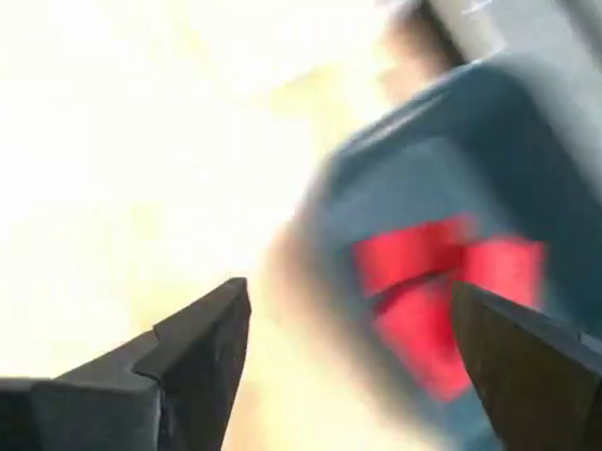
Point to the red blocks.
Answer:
[443,288]

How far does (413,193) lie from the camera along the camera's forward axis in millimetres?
255

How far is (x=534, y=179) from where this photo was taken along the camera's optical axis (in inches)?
9.05

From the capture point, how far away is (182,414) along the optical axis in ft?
0.22

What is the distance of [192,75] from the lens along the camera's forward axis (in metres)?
0.24

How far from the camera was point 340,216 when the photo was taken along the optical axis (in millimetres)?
245

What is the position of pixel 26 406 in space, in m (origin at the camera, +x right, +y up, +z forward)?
(-0.024, -0.016, 0.037)

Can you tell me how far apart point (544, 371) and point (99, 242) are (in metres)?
0.21

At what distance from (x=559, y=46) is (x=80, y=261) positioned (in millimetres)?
382

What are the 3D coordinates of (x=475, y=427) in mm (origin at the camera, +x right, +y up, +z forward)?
(102, -118, 232)

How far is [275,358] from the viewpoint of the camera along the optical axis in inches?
8.96

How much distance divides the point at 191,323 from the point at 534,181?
222 mm

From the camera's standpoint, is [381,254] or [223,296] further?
[381,254]

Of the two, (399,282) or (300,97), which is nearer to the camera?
(399,282)

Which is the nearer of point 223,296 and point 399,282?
point 223,296

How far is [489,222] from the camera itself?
10.35 inches

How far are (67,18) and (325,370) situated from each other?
0.24 m

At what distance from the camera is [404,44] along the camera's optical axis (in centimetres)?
27.1

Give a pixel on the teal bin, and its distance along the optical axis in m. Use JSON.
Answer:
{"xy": [562, 163], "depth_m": 0.212}
